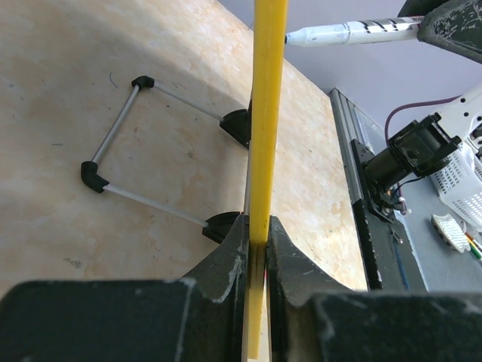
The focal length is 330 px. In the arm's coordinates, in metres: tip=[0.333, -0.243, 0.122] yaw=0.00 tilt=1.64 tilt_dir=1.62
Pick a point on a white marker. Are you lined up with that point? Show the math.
White marker: at (396, 29)
Spot straight below the gripper: (160, 307)
Error right in the image: about 0.015 m
Error up in the image: about 0.062 m
Image right, in the arm's axes = (cos(yaw), sin(yaw)) = (cos(0.00), sin(0.00)) = (1.000, 0.000)
Image up, in the arm's axes = (-sin(yaw), cos(yaw)) = (0.000, 1.000)
Move = error right * image right + error up * image up = 0.015 * (1.000, 0.000) + 0.062 * (0.000, 1.000) = (0.015, 0.062) m
New position = tip + move = (0.333, -0.243) + (0.015, 0.062) = (0.348, -0.181) m
Length of the move = sqrt(0.015^2 + 0.062^2) = 0.064 m
Lined up (within 0.02 m)? 0.064 >= 0.02, so no
